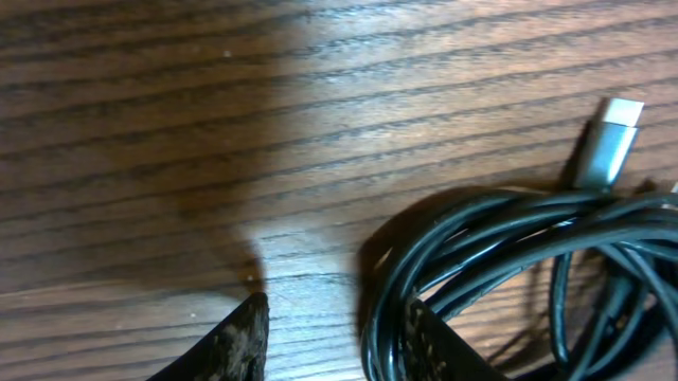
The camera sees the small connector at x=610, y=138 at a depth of 102 millimetres.
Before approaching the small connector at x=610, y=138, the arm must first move 82 millimetres right and 42 millimetres up.
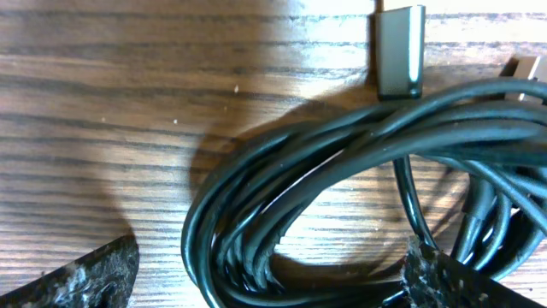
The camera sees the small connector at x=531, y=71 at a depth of 76 millimetres.
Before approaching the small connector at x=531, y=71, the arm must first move 72 millimetres right and 59 millimetres up.
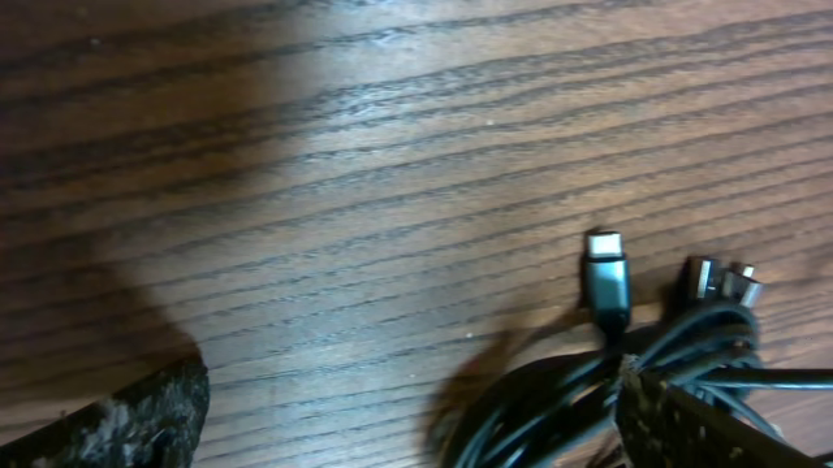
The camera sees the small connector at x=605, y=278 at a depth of 122 millimetres.
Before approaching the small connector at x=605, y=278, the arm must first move 55 millimetres right and 7 millimetres up.
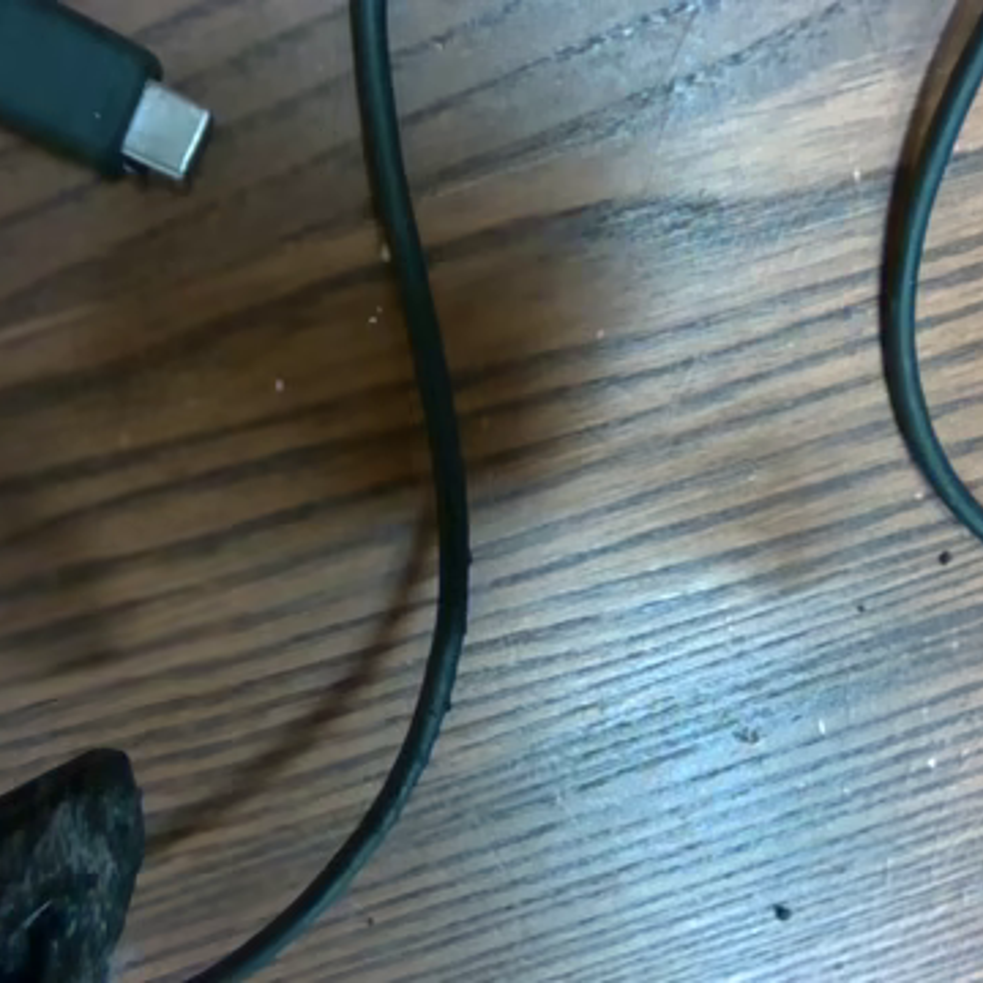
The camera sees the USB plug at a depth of 85 millimetres.
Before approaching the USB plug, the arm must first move 54 millimetres left and 73 millimetres up.
